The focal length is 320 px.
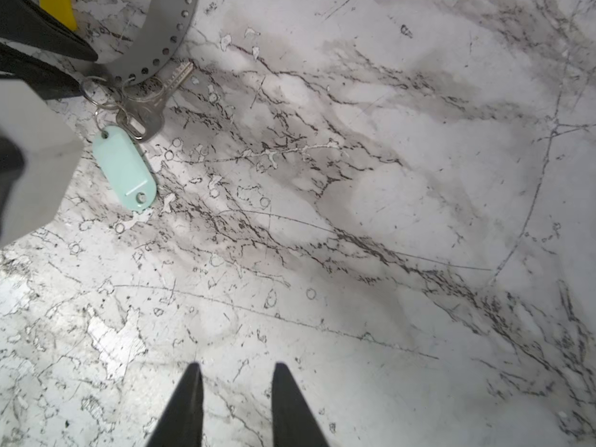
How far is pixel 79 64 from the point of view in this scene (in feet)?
0.530

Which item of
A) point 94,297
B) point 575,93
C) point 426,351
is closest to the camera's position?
point 94,297

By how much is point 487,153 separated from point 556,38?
7.9cm

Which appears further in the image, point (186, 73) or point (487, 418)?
point (487, 418)

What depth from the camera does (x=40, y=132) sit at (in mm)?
62

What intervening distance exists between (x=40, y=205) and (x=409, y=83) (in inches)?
7.67

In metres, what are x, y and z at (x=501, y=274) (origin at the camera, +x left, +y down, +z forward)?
(-0.109, 0.025, 0.204)

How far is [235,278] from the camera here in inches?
6.93

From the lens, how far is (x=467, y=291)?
200 millimetres

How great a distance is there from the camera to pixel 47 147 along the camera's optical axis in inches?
2.41

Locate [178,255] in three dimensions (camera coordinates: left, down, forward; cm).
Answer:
(6.7, 1.7, 17.1)

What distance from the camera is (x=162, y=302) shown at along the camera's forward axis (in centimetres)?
16.8

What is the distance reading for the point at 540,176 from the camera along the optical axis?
21.0 centimetres

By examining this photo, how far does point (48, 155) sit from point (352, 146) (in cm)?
15.6

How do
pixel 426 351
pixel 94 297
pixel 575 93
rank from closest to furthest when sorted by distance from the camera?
pixel 94 297 → pixel 426 351 → pixel 575 93

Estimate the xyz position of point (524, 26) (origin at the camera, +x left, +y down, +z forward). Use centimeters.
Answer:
(-13.1, -11.0, 21.1)

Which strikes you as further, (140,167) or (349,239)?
(349,239)

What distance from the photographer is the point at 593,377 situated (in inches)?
8.31

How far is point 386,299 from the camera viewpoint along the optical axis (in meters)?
0.191

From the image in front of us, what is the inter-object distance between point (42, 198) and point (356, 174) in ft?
0.510

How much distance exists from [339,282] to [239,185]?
7.5 cm

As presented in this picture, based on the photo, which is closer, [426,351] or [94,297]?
[94,297]

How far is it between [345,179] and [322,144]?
0.075 feet
